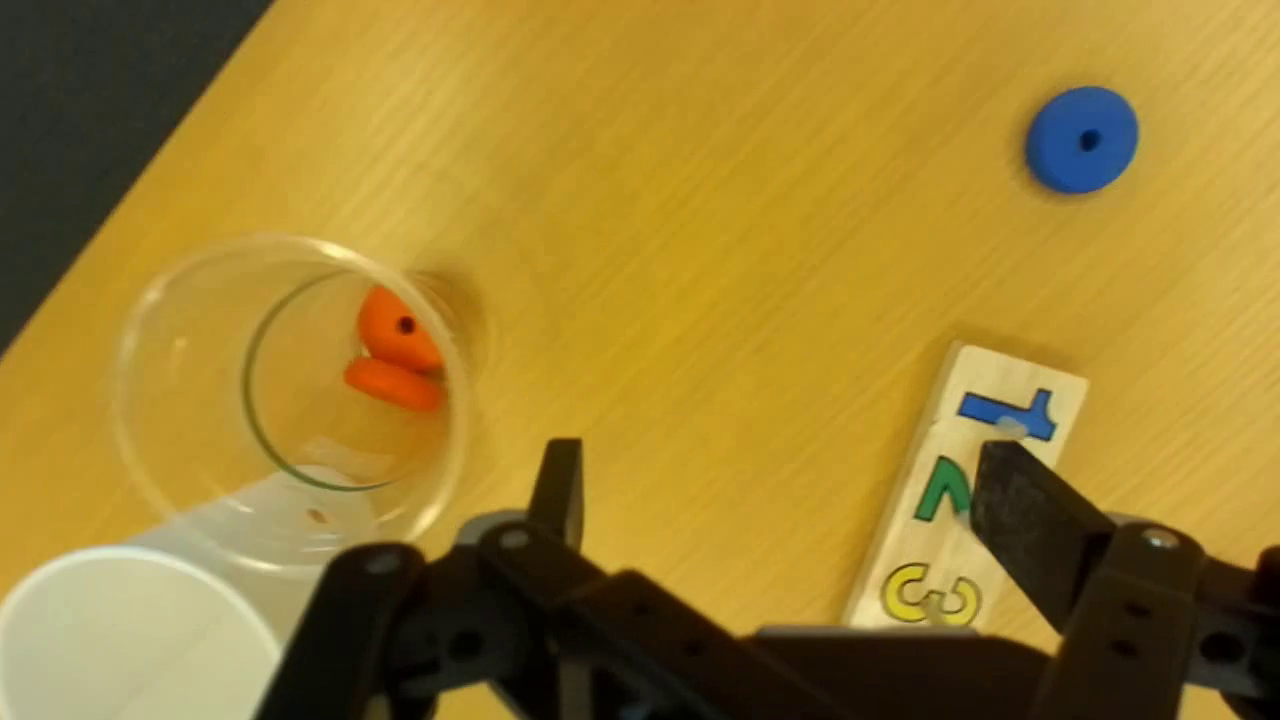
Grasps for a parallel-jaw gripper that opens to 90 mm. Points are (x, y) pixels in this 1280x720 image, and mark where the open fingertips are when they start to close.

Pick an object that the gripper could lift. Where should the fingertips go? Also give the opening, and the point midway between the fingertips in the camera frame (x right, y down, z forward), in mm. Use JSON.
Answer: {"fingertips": [[1071, 59], [1081, 223]], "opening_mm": 60, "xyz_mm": [162, -83, 276]}

